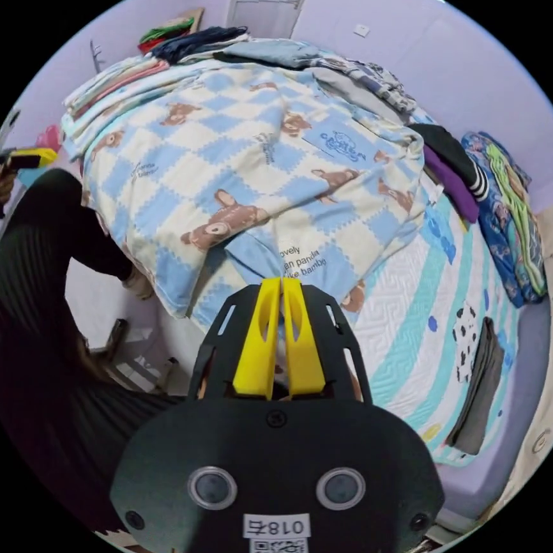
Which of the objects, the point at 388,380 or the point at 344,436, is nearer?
the point at 344,436

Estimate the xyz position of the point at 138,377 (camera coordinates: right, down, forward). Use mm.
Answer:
(-598, 429, 564)

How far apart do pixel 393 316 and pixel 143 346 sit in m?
0.85

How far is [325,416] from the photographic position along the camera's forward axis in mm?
43

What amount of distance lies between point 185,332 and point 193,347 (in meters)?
0.07

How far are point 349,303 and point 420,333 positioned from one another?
155 mm

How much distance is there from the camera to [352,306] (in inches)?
8.08

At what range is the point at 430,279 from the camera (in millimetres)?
257

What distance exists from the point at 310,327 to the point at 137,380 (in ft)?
2.91

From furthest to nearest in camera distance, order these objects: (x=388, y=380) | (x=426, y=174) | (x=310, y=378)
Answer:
(x=426, y=174), (x=388, y=380), (x=310, y=378)

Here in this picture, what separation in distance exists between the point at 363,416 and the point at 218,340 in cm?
6.4

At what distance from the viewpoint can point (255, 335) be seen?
78 millimetres

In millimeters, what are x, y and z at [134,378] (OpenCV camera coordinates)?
(-620, 435, 559)

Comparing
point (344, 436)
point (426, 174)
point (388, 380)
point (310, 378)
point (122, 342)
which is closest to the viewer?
point (344, 436)

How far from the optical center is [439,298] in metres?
0.26

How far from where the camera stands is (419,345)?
0.22 m

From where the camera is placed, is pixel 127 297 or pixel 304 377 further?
pixel 127 297

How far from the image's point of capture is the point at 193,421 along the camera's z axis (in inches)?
1.62

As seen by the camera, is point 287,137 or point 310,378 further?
point 287,137

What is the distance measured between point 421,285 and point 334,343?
282mm

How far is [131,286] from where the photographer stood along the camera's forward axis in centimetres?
55.9

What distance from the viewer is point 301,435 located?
1.53 inches

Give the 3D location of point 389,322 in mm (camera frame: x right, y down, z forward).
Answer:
(157, 63, 215)
